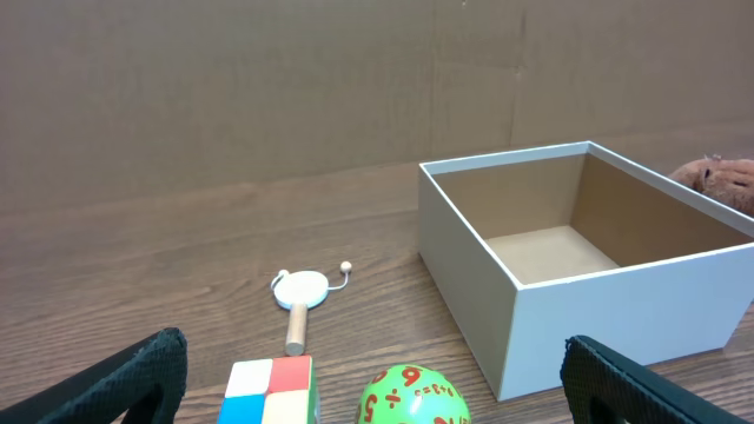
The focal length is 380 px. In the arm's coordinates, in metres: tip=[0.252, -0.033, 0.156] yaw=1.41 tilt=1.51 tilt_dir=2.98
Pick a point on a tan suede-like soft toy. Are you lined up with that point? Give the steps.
Tan suede-like soft toy: pixel (721, 178)
Going straight down, the gripper lands: below the image
Gap right in the image ≈ 0.296 m
Gap up in the image ≈ 0.236 m
Image right, in the arm's axes = (cos(yaw), sin(yaw)) = (cos(1.41), sin(1.41)) = (0.160, 0.987)
Image up, in the arm's axes = (-sin(yaw), cos(yaw)) = (-0.987, 0.160)
Move = gap right · image right + gap up · image up = 0.296 · (0.160, 0.987) + 0.236 · (-0.987, 0.160) = (-0.186, 0.330) m
Target = tip + move = (0.252, -0.033) + (-0.186, 0.330) = (0.066, 0.297) m
Length of the move = √((-0.186)² + 0.330²) = 0.379 m
Lined up (within 0.02 m)? 0.379 ≥ 0.02, so no
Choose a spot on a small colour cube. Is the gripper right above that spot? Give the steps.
Small colour cube: pixel (271, 392)
Going straight down, the gripper lands: below the image
Gap right in the image ≈ -0.067 m
Gap up in the image ≈ 0.075 m
Image right, in the arm's axes = (cos(yaw), sin(yaw)) = (cos(1.41), sin(1.41)) = (0.160, 0.987)
Image up, in the arm's axes = (-sin(yaw), cos(yaw)) = (-0.987, 0.160)
Move = gap right · image right + gap up · image up = -0.067 · (0.160, 0.987) + 0.075 · (-0.987, 0.160) = (-0.085, -0.054) m
Target = tip + move = (0.252, -0.033) + (-0.085, -0.054) = (0.167, -0.087) m
Length of the move = √((-0.085)² + (-0.054)²) = 0.101 m
Lined up (within 0.02 m)? 0.101 ≥ 0.02, so no
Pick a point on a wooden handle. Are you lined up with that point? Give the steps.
Wooden handle: pixel (297, 323)
Going straight down, the gripper lands: below the image
Gap right in the image ≈ -0.073 m
Gap up in the image ≈ 0.163 m
Image right, in the arm's axes = (cos(yaw), sin(yaw)) = (cos(1.41), sin(1.41)) = (0.160, 0.987)
Image up, in the arm's axes = (-sin(yaw), cos(yaw)) = (-0.987, 0.160)
Move = gap right · image right + gap up · image up = -0.073 · (0.160, 0.987) + 0.163 · (-0.987, 0.160) = (-0.173, -0.046) m
Target = tip + move = (0.252, -0.033) + (-0.173, -0.046) = (0.079, -0.079) m
Length of the move = √((-0.173)² + (-0.046)²) = 0.179 m
Lined up (within 0.02 m)? 0.179 ≥ 0.02, so no
